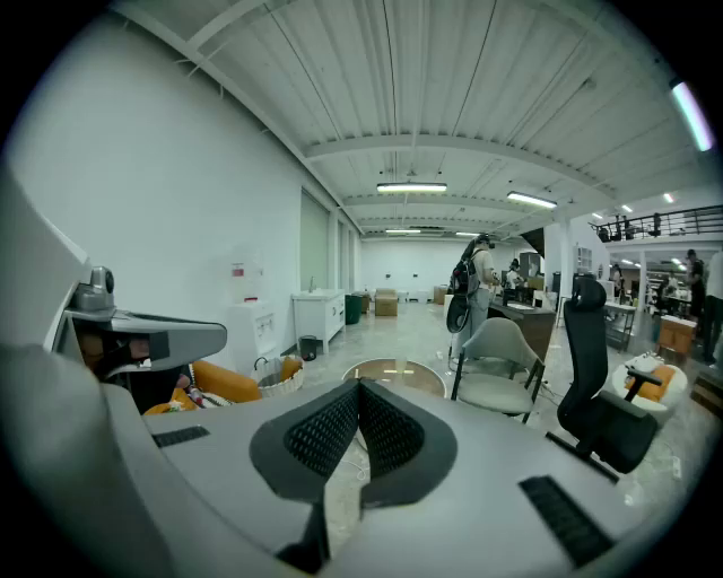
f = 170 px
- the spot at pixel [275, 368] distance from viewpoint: 1.22 m
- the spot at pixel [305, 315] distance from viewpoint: 2.21 m
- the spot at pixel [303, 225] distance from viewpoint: 2.66 m
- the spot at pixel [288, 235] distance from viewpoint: 2.05 m
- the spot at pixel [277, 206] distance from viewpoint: 1.75 m
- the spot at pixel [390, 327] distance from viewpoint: 3.41 m
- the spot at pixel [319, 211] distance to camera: 3.27 m
